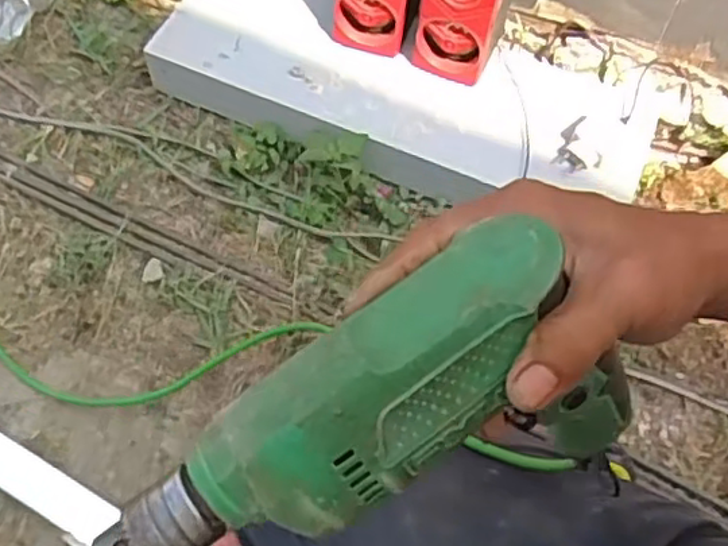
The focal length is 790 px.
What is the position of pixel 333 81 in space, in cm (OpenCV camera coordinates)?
(-3.6, -22.9, 91.7)

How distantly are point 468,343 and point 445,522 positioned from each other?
0.798ft

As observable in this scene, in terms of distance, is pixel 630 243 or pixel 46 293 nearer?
pixel 630 243

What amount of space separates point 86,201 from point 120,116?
0.426 ft

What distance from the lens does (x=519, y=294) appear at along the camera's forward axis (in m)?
0.30

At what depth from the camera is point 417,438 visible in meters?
0.31

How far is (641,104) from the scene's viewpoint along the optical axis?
986 millimetres

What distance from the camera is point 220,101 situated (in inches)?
37.24

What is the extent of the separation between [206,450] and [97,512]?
448mm

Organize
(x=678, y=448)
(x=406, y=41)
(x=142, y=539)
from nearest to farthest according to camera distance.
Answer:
1. (x=142, y=539)
2. (x=678, y=448)
3. (x=406, y=41)

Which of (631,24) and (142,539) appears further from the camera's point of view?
(631,24)

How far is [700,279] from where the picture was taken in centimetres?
32.9

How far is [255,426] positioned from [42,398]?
58.2cm

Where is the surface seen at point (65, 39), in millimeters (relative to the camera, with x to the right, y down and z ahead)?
(-403, -315, 1031)

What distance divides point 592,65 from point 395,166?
0.30 metres

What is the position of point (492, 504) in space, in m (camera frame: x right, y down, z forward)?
(0.080, 0.142, 0.506)

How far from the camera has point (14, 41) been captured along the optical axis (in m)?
1.01

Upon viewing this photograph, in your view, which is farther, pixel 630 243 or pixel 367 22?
pixel 367 22

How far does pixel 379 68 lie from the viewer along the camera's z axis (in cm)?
92.6

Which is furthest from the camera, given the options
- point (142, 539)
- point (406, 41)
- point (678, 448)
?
point (406, 41)

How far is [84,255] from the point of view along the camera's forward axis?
2.876 feet

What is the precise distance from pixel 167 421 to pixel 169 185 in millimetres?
283

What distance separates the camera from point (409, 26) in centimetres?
88.7
